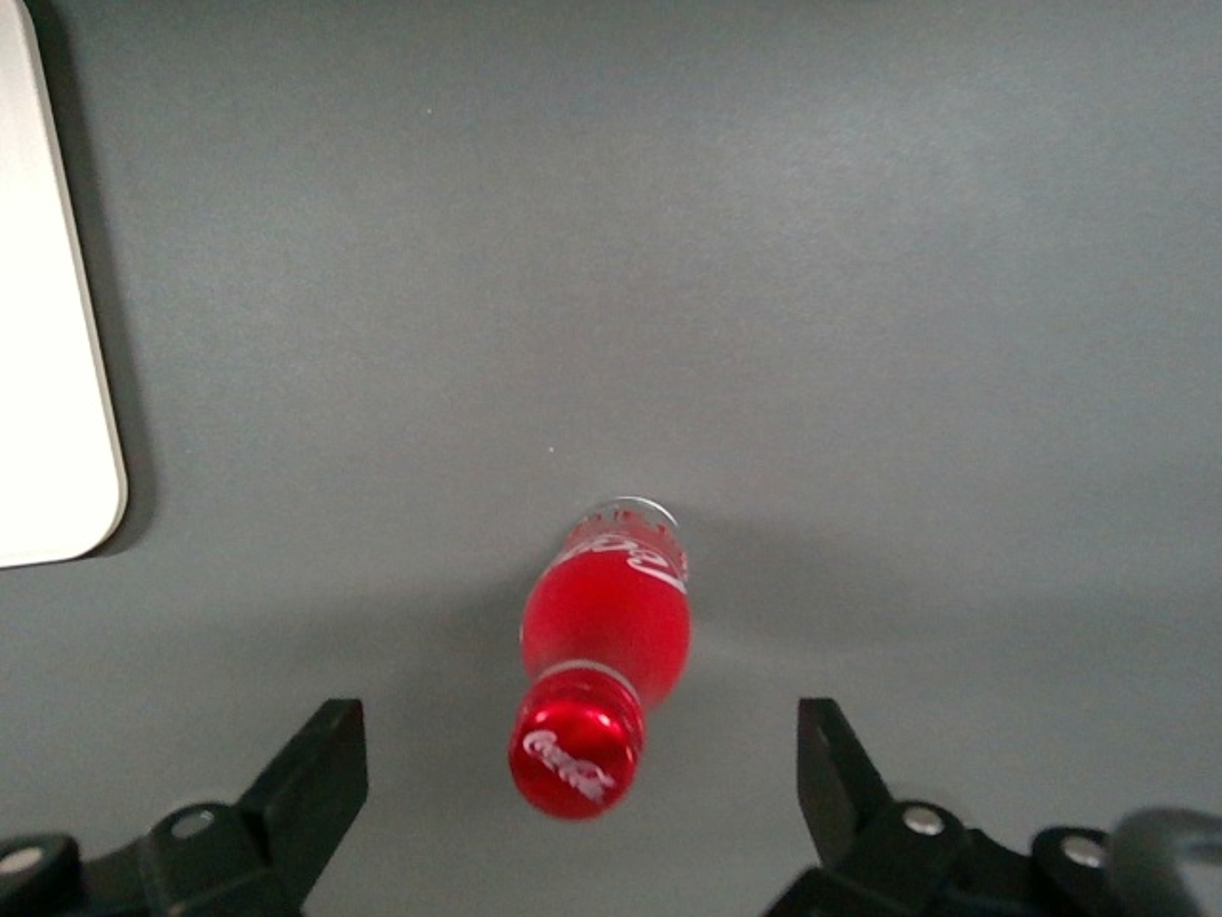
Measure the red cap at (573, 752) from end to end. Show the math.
Actual size ≈ 3.0 cm
Opposite edges: (555, 816), (597, 672)
Size in pixels = √((597 - 555)² + (816 - 672)²) = 150 px
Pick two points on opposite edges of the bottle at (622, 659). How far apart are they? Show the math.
Actual size ≈ 4.6 cm
Opposite edges: (521, 649), (682, 666)
Size in pixels = √((682 - 521)² + (666 - 649)²) = 162 px
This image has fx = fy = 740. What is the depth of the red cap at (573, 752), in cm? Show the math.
Distance from the camera = focal length · actual size / size in pixels = 740 · 3.0 / 150 = 14.8 cm
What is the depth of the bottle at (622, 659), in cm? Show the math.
Distance from the camera = focal length · actual size / size in pixels = 740 · 4.6 / 162 = 21.0 cm
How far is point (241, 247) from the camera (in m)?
0.32
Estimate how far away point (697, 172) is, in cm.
31.1
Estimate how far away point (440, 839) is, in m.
0.34
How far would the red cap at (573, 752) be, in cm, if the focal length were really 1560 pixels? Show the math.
Distance from the camera = focal length · actual size / size in pixels = 1560 · 3.0 / 150 = 31.2 cm
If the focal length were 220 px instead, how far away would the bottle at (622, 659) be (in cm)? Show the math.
Distance from the camera = focal length · actual size / size in pixels = 220 · 4.6 / 162 = 6.2 cm
